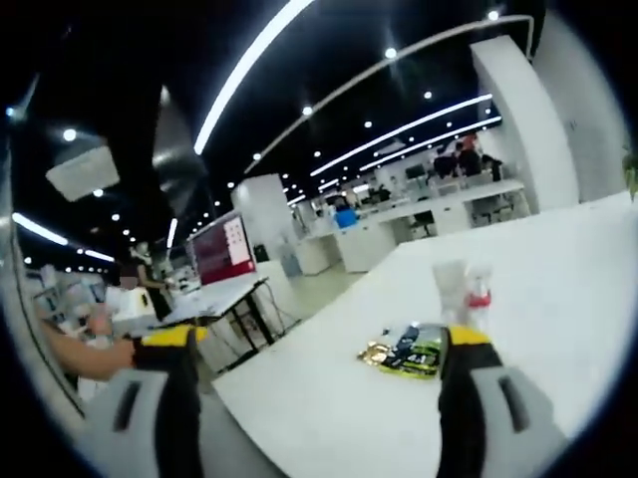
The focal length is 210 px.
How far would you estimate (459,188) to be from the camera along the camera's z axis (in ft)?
8.72

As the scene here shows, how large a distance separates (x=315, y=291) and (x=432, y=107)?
4520 millimetres

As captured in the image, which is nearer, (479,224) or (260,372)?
(260,372)

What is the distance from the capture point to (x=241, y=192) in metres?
4.48

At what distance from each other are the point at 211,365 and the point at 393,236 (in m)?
2.77

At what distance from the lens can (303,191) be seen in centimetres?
499.7

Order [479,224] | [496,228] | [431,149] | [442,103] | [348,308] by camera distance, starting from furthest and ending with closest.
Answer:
[431,149] → [442,103] → [479,224] → [496,228] → [348,308]

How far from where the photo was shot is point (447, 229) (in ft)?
6.69

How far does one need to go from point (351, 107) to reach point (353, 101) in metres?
0.19

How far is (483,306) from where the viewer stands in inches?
8.26

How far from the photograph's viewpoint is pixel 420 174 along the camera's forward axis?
4.75 meters

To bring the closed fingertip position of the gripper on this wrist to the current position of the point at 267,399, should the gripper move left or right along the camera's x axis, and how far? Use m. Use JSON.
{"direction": "left", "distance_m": 0.117}

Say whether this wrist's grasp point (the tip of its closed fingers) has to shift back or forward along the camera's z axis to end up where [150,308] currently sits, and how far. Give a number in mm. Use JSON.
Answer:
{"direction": "forward", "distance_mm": 104}

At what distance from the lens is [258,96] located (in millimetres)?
2334

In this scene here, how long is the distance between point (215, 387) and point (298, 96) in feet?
10.96

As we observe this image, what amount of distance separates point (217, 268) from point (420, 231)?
3.44m

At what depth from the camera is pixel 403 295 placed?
1.919 feet

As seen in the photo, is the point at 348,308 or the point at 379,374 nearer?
the point at 379,374

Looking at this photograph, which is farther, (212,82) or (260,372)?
(212,82)

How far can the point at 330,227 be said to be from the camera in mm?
3572

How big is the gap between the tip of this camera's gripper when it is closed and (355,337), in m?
0.40

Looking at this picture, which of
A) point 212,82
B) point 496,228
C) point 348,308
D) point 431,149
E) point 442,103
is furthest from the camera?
point 431,149

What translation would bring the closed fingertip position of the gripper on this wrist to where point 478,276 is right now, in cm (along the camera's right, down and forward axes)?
(21.0, -0.1, 9.6)

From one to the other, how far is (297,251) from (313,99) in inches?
107.84

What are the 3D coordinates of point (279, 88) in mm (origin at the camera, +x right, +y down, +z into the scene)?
(-551, -2064, 2311)

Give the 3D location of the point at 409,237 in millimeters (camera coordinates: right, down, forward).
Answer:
(1476, 5, 3219)

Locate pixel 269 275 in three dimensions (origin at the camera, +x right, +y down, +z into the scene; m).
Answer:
(-0.514, 0.394, 2.089)
